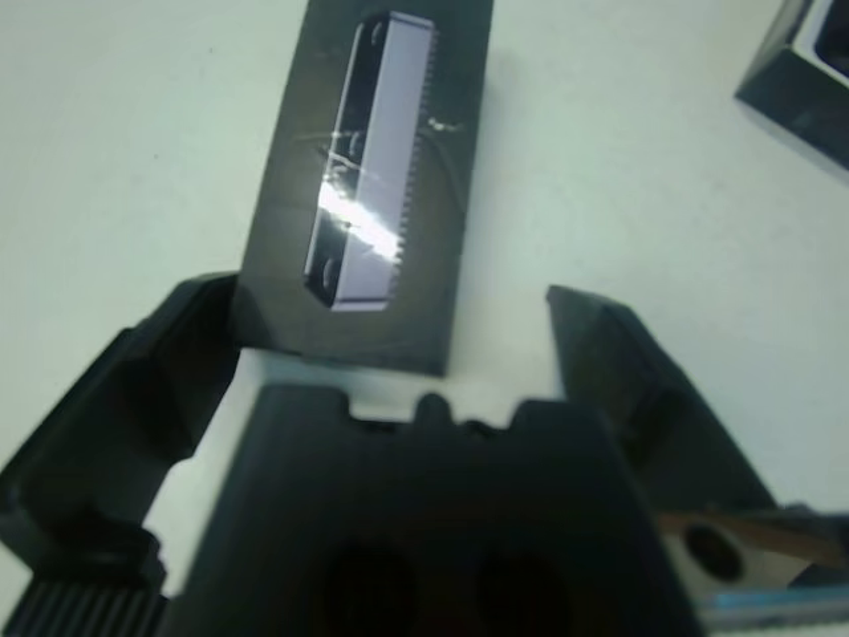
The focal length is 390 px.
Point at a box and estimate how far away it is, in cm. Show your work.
Position in the image: (349, 275)
Edge pixels: (267, 161), (469, 188)
Apparent size = √((469 - 267)² + (188 - 161)²) = 204 px
Real size ≈ 5.6 cm
Distance from the camera = focal length · real size / apparent size = 390 · 5.6 / 204 = 10.7 cm
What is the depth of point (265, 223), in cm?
10.3
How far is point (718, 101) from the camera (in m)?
0.138
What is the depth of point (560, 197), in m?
0.132
